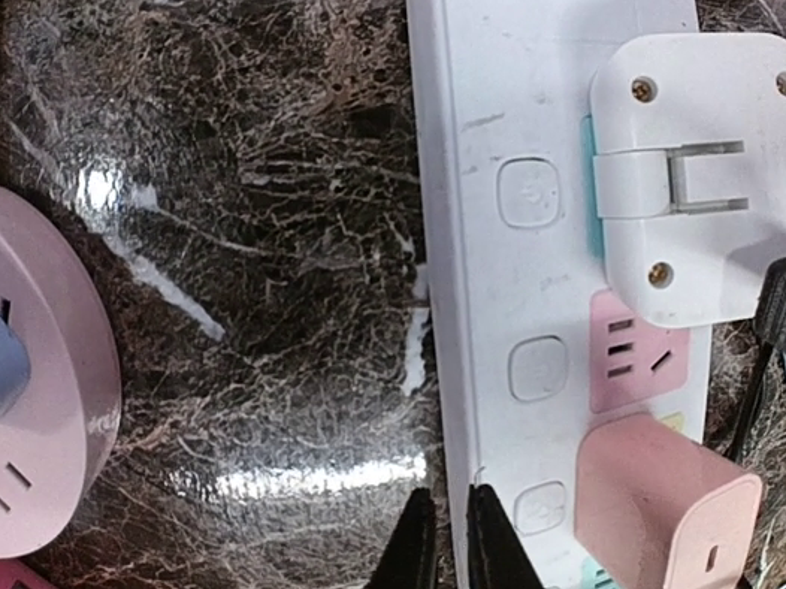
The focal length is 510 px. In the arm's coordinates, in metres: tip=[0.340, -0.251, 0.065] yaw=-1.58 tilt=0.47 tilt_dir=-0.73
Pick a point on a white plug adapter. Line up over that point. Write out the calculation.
White plug adapter: pixel (712, 162)
Spot straight below the gripper: (395, 414)
Offset right in the picture: about 0.056 m
Offset up in the picture: about 0.069 m
Picture right, in the arm's axes = (cos(yaw), sin(yaw)) = (cos(-1.58), sin(-1.58)) = (-0.009, -1.000)
Picture up, in the arm's axes = (-sin(yaw), cos(yaw)) = (1.000, -0.009)
Move = offset right * picture right + offset up * picture up = 0.056 * (-0.009, -1.000) + 0.069 * (1.000, -0.009) = (0.068, -0.057) m
Goal = tip + move = (0.340, -0.251) + (0.068, -0.057) = (0.408, -0.308) m
Distance to move = sqrt(0.068^2 + (-0.057)^2) = 0.089 m
Lined up before the move (within 0.02 m)? 0.089 >= 0.02, so no
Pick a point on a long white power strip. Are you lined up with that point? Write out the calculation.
Long white power strip: pixel (516, 24)
Spot straight below the gripper: (395, 414)
Offset right in the picture: about 0.022 m
Offset up in the picture: about 0.100 m
Picture right, in the arm's axes = (cos(yaw), sin(yaw)) = (cos(-1.58), sin(-1.58)) = (-0.009, -1.000)
Picture up, in the arm's axes = (-sin(yaw), cos(yaw)) = (1.000, -0.009)
Move = offset right * picture right + offset up * picture up = 0.022 * (-0.009, -1.000) + 0.100 * (1.000, -0.009) = (0.100, -0.023) m
Goal = tip + move = (0.340, -0.251) + (0.100, -0.023) = (0.440, -0.274) m
Distance to move = sqrt(0.100^2 + (-0.023)^2) = 0.103 m
Lined up (within 0.02 m)? 0.103 >= 0.02, so no
